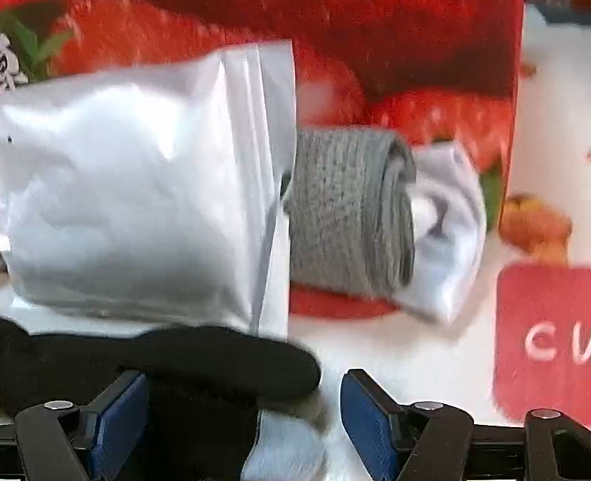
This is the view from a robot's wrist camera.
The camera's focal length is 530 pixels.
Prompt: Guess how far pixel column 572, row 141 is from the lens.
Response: Pixel column 572, row 141 appears at a camera distance of 282 mm.

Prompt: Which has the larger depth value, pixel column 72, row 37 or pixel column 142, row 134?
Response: For pixel column 72, row 37 versus pixel column 142, row 134, the deeper object is pixel column 72, row 37.

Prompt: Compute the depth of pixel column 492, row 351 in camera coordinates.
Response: The depth at pixel column 492, row 351 is 191 mm.

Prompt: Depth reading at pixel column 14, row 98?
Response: In this image, the depth of pixel column 14, row 98 is roughly 208 mm.

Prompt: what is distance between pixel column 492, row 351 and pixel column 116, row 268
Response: Straight-line distance, pixel column 492, row 351 to pixel column 116, row 268: 155 mm.

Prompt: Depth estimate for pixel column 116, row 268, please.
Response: Measured from the camera, pixel column 116, row 268 is 215 mm away.

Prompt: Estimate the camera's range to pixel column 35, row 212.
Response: From where the picture was taken, pixel column 35, row 212 is about 221 mm away.

